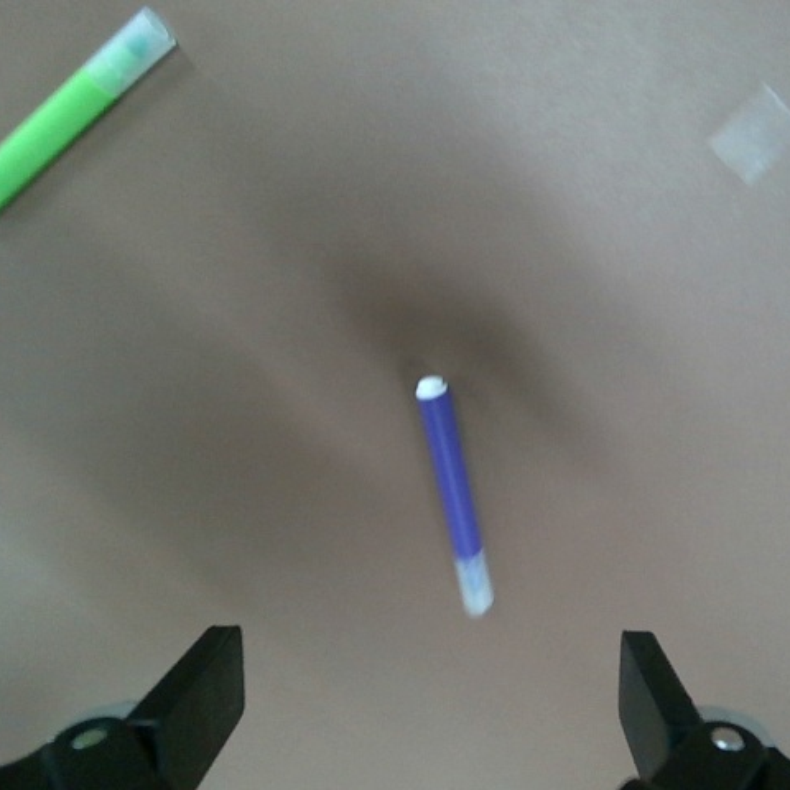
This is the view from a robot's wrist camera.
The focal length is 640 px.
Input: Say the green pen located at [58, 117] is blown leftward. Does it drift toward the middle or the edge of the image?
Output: the edge
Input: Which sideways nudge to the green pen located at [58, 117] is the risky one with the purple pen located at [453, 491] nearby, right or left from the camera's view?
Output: right
